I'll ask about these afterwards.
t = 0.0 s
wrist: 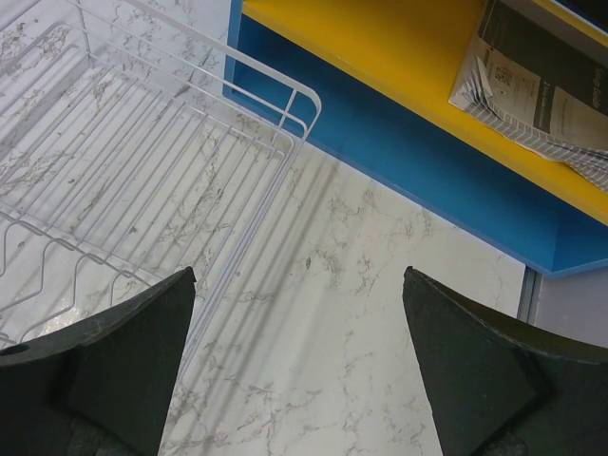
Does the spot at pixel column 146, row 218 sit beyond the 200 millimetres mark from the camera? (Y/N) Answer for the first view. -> Y
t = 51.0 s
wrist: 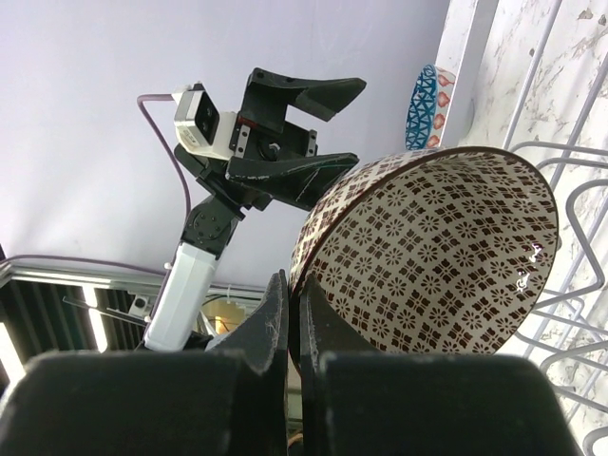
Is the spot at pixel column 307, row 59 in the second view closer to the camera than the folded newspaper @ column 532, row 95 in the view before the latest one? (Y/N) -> N
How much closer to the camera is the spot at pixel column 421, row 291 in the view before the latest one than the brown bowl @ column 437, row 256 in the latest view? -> 56 millimetres
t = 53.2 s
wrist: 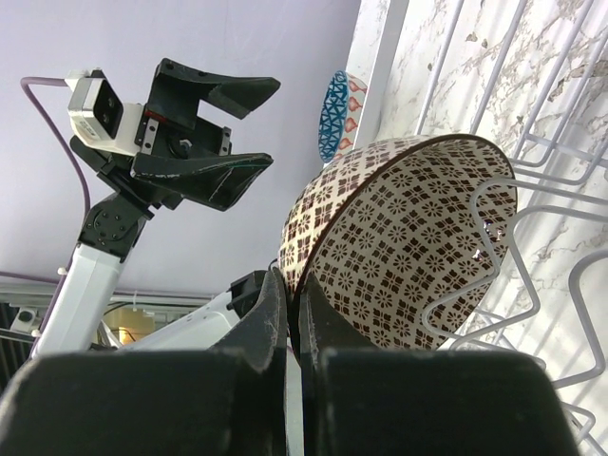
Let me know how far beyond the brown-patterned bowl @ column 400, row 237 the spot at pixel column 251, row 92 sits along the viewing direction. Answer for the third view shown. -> 204 millimetres
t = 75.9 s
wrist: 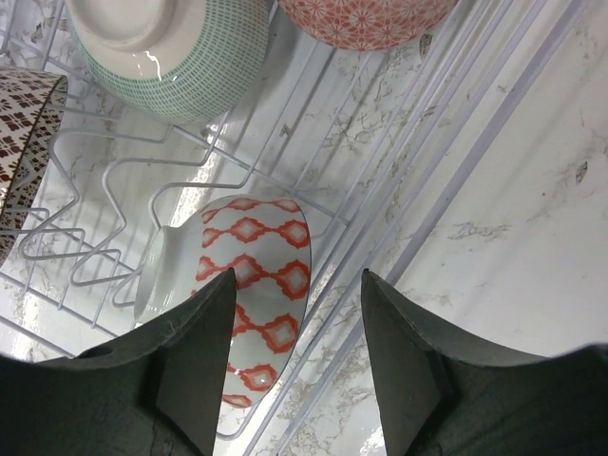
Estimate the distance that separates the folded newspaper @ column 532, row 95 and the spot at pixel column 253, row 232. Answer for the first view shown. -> 333 millimetres
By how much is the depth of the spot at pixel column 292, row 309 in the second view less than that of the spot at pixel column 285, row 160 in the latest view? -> 136 millimetres
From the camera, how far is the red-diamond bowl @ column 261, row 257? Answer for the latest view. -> 161 millimetres
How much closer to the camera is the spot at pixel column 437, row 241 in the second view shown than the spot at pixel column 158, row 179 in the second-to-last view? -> 152 millimetres
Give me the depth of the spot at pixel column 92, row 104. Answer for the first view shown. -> 424 millimetres
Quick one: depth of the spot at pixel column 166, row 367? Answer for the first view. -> 121 millimetres
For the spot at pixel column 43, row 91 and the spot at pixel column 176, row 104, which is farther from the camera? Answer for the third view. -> the spot at pixel column 43, row 91
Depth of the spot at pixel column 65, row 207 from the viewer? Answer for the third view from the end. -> 837 millimetres
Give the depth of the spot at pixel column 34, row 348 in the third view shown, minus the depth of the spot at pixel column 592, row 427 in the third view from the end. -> 233 millimetres
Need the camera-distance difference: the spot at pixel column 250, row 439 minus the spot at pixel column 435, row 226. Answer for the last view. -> 72 millimetres
